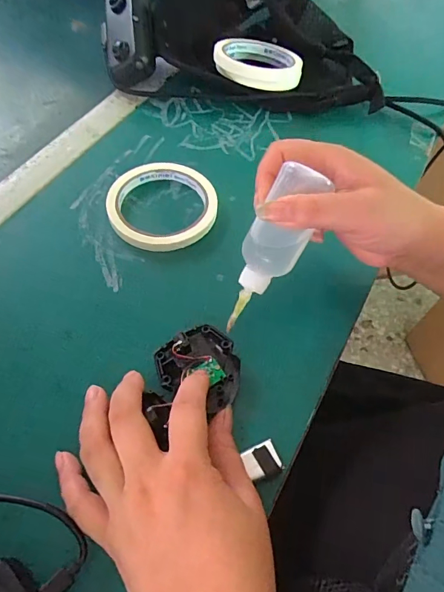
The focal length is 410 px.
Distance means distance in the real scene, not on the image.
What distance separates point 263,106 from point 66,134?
8.23 inches

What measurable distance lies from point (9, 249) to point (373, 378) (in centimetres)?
40.3

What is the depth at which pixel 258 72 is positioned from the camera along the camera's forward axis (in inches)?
16.87

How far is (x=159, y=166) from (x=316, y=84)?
0.22 metres

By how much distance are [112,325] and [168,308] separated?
0.143ft

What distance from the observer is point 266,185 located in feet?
0.90

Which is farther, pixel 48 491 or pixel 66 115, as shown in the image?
pixel 66 115

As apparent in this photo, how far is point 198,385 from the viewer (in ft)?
0.85

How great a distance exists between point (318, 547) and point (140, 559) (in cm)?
12.3

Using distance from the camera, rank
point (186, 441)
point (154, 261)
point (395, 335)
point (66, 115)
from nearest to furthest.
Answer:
point (186, 441), point (154, 261), point (66, 115), point (395, 335)

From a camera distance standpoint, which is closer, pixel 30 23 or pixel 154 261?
pixel 154 261

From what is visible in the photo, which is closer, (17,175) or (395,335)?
(17,175)

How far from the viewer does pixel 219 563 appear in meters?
0.19

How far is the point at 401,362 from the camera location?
1.11 m

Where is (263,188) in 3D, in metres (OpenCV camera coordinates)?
(0.028, -0.072, 0.276)

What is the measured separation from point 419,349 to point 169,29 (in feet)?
3.18

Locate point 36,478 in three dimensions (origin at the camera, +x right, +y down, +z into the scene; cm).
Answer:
(-11.1, 10.9, 24.8)

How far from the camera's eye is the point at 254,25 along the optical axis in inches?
19.54

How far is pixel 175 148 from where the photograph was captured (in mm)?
416

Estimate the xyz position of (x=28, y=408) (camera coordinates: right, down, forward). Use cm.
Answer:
(-12.8, 7.4, 27.4)

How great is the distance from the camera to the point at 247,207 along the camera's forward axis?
0.39 m

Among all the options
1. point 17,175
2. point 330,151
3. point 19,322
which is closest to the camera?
point 330,151

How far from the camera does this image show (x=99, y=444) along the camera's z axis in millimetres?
227
